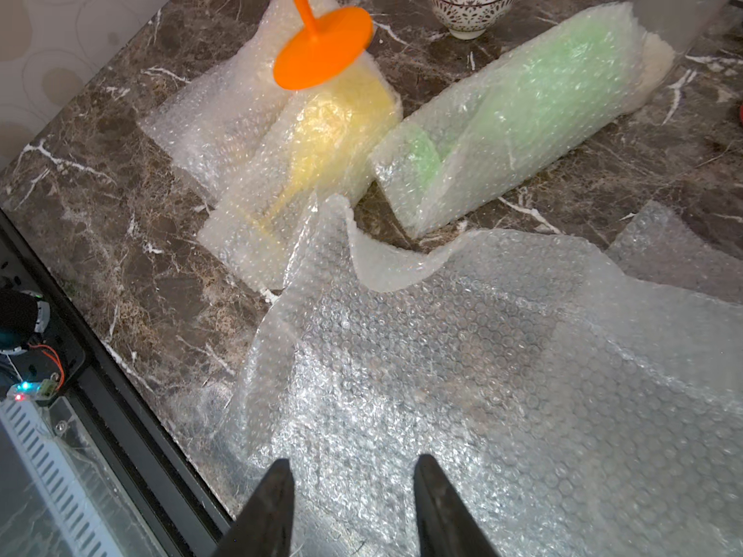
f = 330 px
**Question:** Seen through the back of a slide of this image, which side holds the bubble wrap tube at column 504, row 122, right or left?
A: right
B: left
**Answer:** B

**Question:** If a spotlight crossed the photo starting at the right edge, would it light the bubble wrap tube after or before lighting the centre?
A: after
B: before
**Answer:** B

